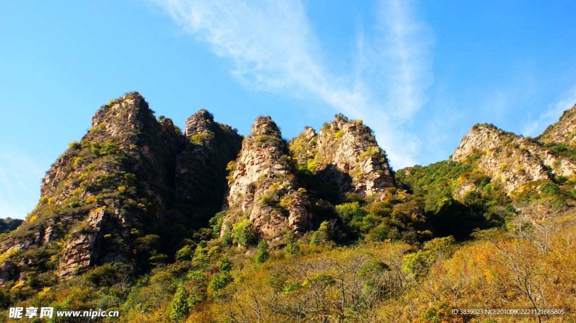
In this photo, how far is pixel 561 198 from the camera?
43188 millimetres

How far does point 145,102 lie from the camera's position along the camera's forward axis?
2872 inches

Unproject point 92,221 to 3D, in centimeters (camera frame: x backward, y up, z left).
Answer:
(-4300, -763, 2467)

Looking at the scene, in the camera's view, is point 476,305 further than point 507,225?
No

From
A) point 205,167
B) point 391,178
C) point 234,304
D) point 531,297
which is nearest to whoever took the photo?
point 531,297

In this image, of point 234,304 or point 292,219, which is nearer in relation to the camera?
point 234,304

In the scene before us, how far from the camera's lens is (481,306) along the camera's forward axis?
19047mm

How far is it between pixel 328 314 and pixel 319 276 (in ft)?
11.6

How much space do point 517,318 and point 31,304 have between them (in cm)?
4085

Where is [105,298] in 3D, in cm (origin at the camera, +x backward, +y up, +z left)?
(-3250, -1307, 1741)

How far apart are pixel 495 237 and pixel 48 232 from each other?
51522 mm

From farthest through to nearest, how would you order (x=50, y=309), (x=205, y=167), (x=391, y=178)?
(x=205, y=167)
(x=391, y=178)
(x=50, y=309)

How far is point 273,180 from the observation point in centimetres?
5106

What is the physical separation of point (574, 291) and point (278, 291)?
56.8ft

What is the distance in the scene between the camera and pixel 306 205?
146ft

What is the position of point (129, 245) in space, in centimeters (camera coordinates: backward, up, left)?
(-4244, -1041, 1980)

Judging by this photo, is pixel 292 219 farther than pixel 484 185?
No

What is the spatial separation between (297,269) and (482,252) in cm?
1454

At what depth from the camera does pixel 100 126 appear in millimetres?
65188

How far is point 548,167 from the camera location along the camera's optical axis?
52000 millimetres

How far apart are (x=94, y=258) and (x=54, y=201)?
16.4 meters

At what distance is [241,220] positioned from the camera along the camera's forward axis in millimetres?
47031

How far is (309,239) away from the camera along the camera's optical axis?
129ft
